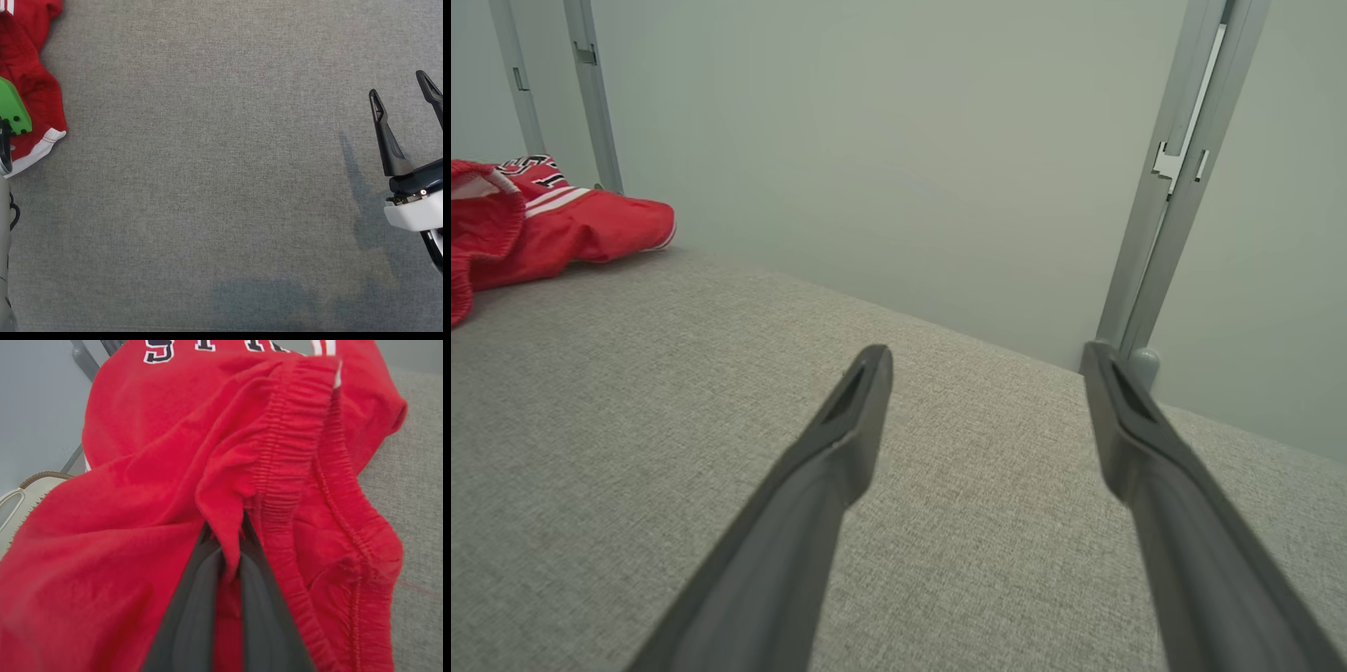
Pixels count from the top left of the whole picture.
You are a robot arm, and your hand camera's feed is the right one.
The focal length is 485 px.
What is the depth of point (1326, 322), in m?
0.521
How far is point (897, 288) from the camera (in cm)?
71.7
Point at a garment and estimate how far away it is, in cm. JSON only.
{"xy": [460, 232], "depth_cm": 30.3}
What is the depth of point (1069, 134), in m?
0.541
